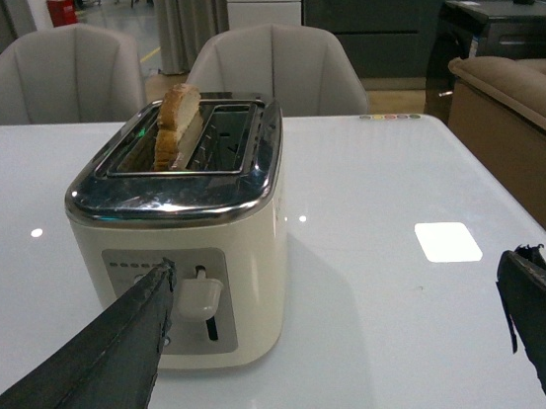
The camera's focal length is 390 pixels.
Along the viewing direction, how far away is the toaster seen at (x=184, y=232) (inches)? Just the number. 9.9
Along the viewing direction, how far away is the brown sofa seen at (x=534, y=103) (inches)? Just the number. 46.0
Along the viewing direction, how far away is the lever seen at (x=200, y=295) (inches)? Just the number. 10.0
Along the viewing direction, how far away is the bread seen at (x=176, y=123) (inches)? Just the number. 12.9
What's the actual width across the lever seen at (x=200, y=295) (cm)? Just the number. 2.7
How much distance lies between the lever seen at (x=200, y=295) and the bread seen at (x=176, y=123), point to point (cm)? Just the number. 14.7
